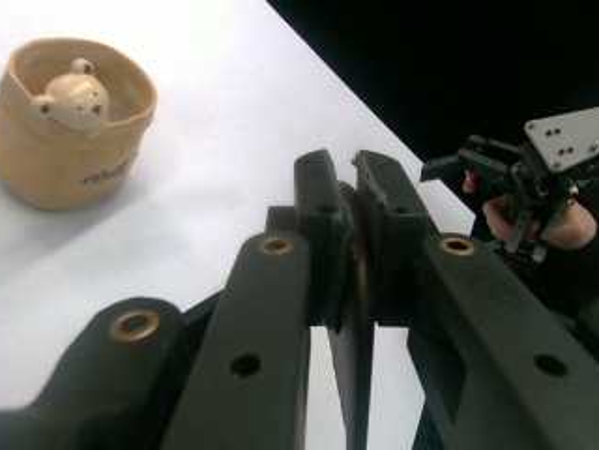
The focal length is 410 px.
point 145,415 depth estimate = 2.0 inches
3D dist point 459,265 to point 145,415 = 2.2 inches
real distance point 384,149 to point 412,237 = 19.8 inches
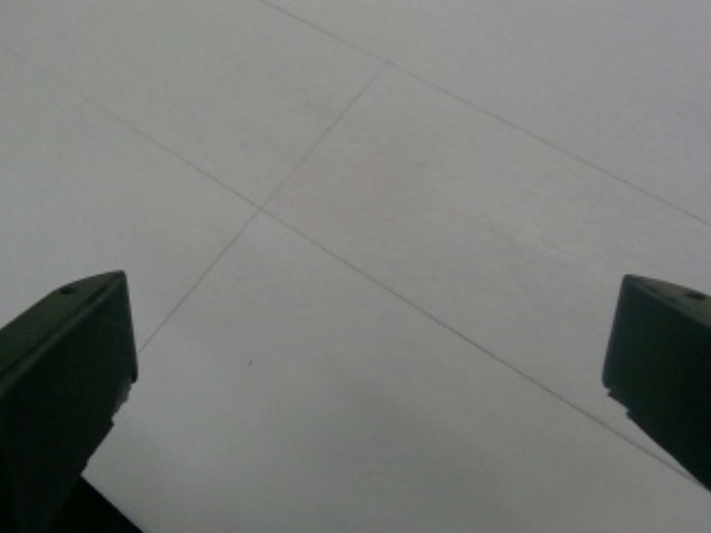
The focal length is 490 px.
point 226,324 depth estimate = 6.7 inches
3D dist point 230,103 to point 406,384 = 5.5 inches
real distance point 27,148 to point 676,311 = 9.0 inches
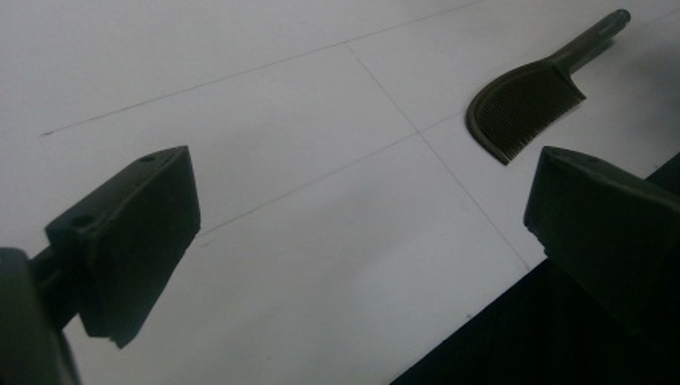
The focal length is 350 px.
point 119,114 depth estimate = 7.9 inches
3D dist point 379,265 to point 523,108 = 6.5 inches
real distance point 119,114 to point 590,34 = 14.2 inches
